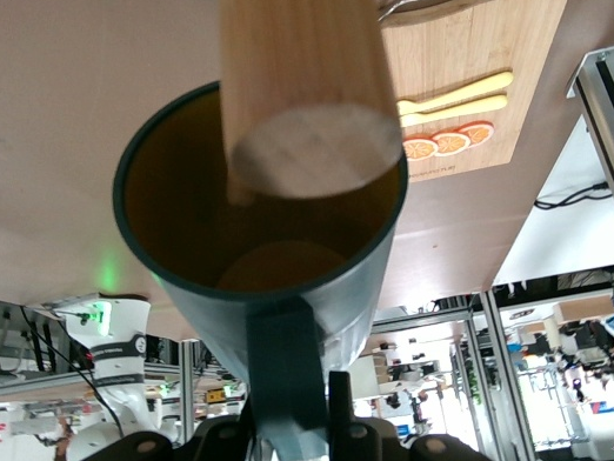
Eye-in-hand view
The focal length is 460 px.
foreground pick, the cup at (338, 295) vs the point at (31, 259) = The cup at (338, 295).
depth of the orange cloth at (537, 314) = Not visible.
